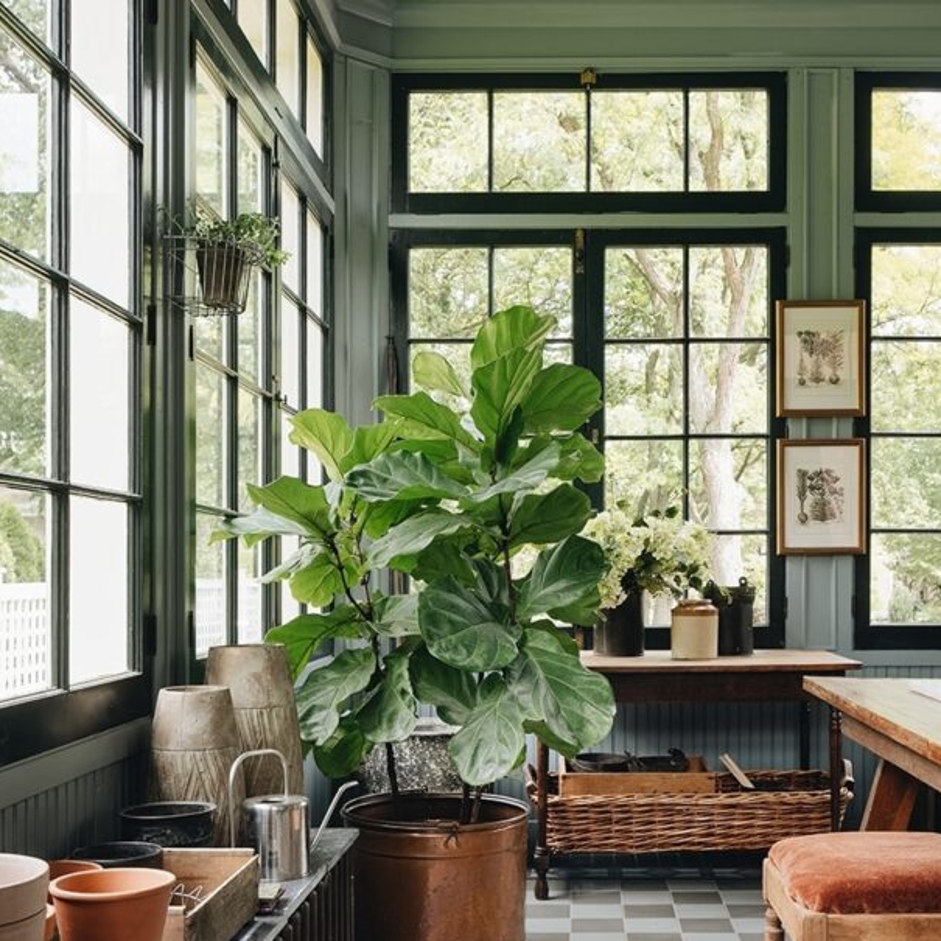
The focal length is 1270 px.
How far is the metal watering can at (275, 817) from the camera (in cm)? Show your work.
Opposite edges: (260, 748), (277, 886)
Real size ≈ 29.1 cm
Size in the image = √((277 − 260)² + (886 − 748)²) = 139 px
Depth = focal length × real size ÷ size in the image = 1270 × 29.1 ÷ 139 = 265.9 cm
